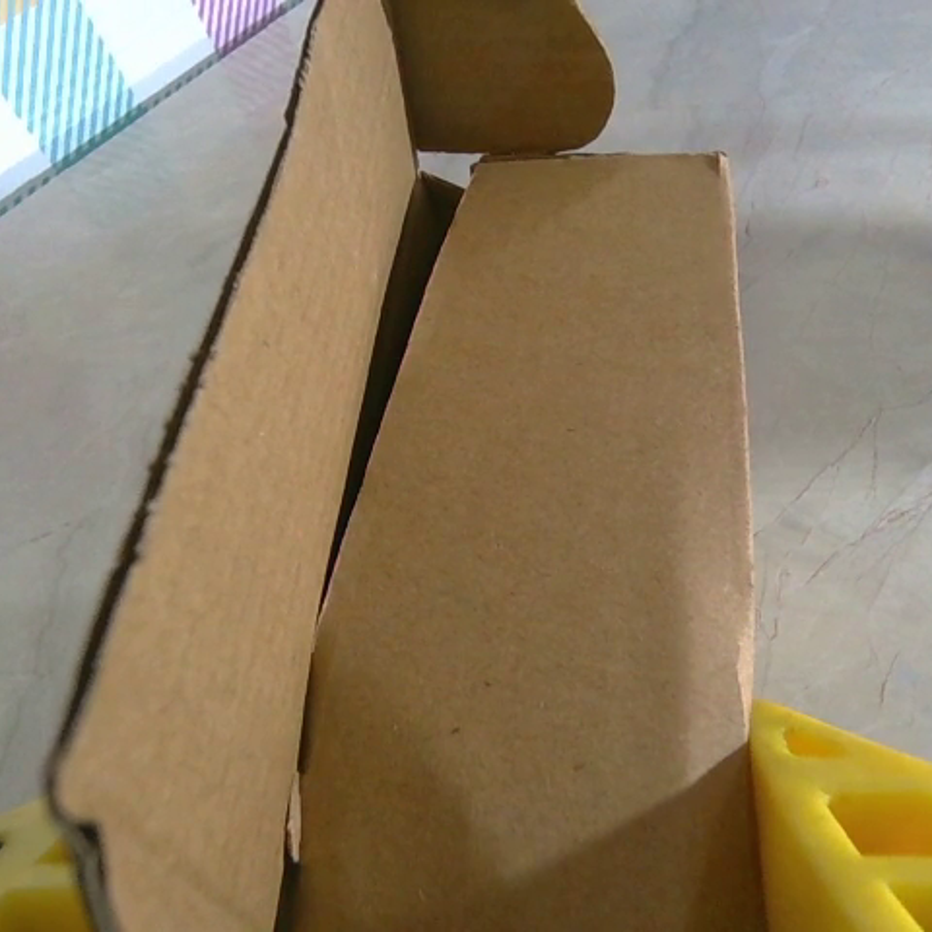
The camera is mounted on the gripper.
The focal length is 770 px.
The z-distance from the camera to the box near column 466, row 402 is 4 inches.
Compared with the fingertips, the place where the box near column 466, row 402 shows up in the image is higher.
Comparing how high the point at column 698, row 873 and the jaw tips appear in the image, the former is lower.
